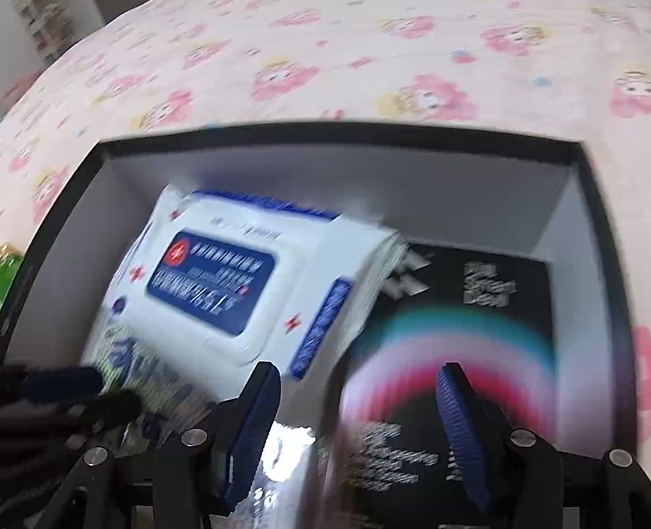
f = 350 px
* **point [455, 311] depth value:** 16 cm
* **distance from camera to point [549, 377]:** 14 cm
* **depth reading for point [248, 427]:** 9 cm
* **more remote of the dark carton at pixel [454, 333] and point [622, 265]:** the dark carton at pixel [454, 333]
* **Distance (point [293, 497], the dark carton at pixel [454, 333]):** 11 cm
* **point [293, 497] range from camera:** 13 cm
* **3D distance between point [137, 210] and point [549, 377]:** 30 cm
